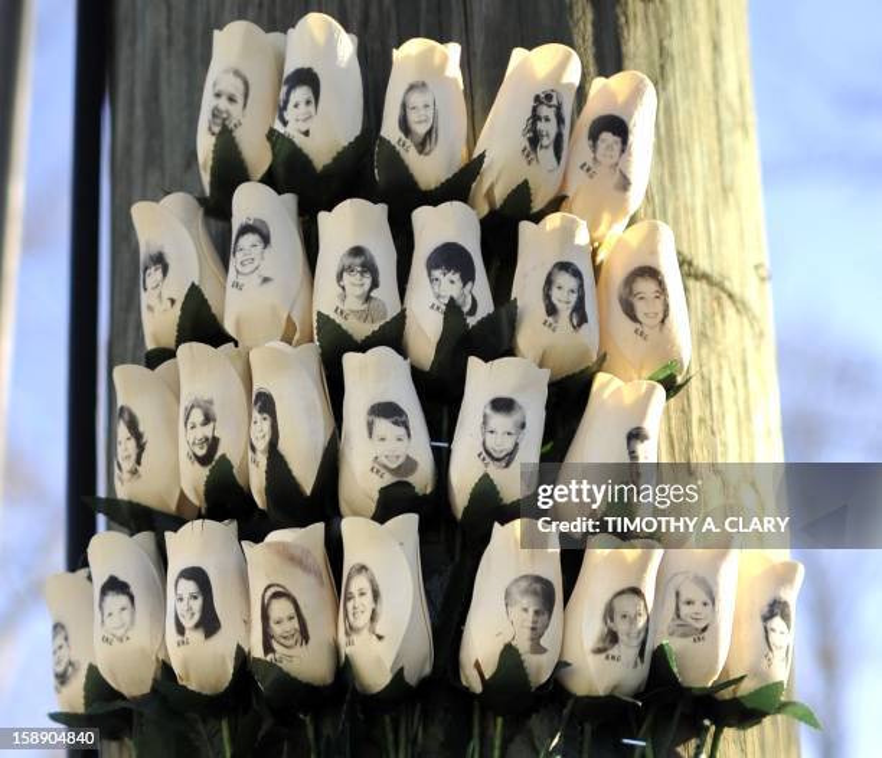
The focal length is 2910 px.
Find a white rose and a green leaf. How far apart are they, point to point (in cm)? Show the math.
White rose: at (384, 603), depth ~ 103.1 cm
Green leaf: at (225, 173), depth ~ 113.3 cm
Gap across the image ~ 17.2 cm
Depth gap = 113.3 - 103.1 = 10.2 cm
Total distance = sqrt(gap across the image**2 + depth gap**2) = sqrt(17.2**2 + 10.2**2) = 20.0 cm
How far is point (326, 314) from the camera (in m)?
1.079
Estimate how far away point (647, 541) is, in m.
1.057
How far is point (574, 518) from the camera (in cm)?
105.5
